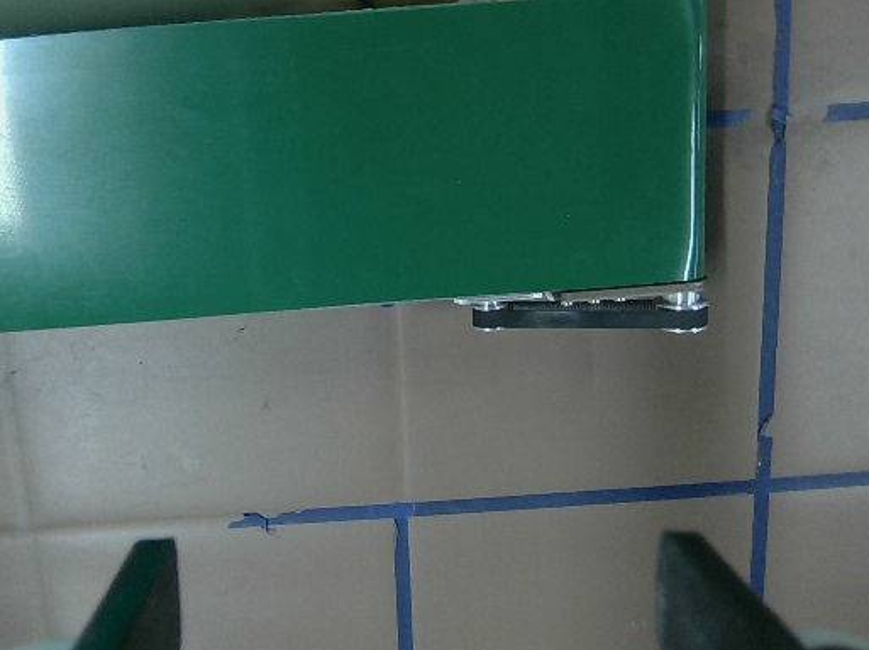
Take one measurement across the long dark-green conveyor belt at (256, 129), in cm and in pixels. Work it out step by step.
True size ≈ 14.7 cm
Edges: (255, 19), (260, 310)
Size in pixels = √((260 - 255)² + (310 - 19)²) = 291 px
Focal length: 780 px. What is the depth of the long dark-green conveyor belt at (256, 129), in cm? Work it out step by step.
Depth = focal length · true size / size in pixels = 780 · 14.7 / 291 = 39.4 cm
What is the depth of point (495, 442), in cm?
50.4
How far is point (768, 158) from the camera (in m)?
0.468
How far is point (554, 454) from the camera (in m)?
0.506
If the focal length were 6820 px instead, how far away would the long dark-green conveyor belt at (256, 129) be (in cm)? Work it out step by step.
Depth = focal length · true size / size in pixels = 6820 · 14.7 / 291 = 344.5 cm
